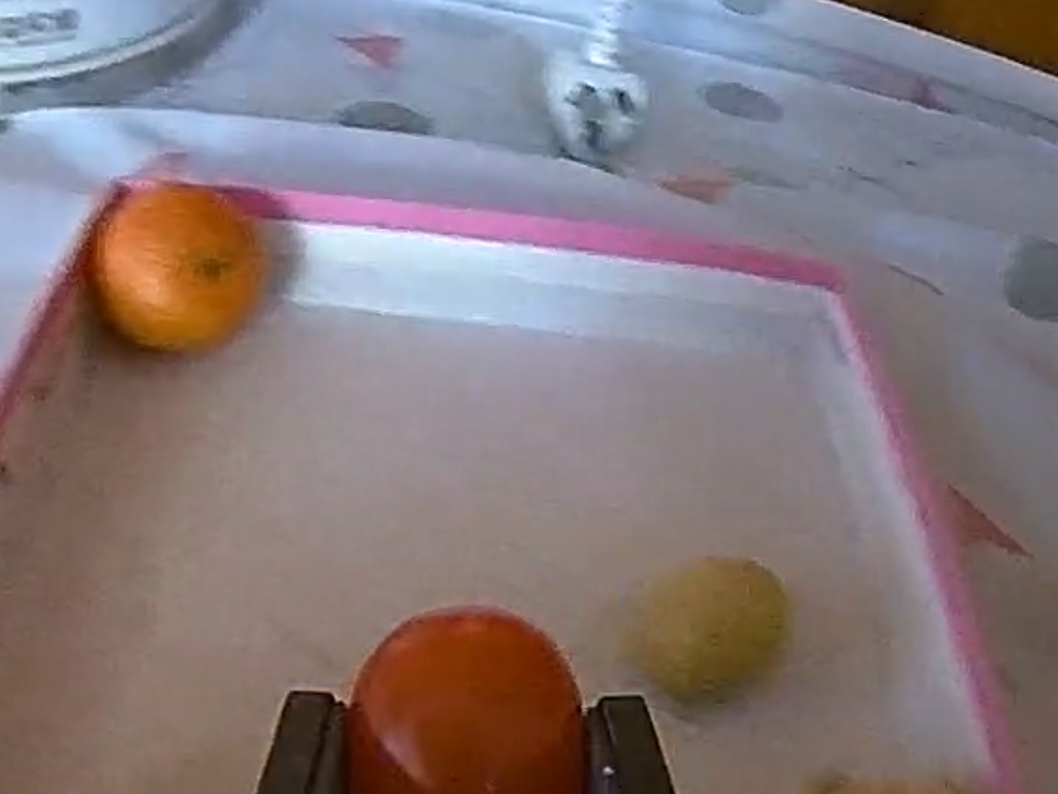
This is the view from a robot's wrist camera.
[request] Facing the same way as the lens, would the orange located at (181, 261) be off to your right or left?
[reply] left
[request] Swinging the camera to the left, is the orange located at (181, 261) lost from view later or earlier than the middle of the current shot?
[reply] later
